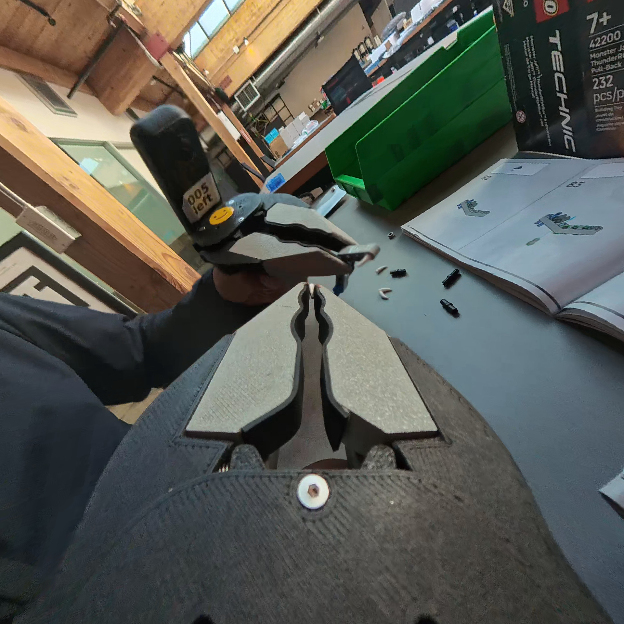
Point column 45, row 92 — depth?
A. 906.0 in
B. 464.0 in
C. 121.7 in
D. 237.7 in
C
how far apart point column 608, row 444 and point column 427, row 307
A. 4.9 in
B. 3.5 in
A
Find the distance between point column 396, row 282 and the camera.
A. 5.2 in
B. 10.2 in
B
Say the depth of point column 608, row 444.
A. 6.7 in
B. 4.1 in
B
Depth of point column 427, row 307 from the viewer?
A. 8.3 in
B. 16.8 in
A
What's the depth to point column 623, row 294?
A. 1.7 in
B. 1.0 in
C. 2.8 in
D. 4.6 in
D
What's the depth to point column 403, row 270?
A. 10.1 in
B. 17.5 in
A
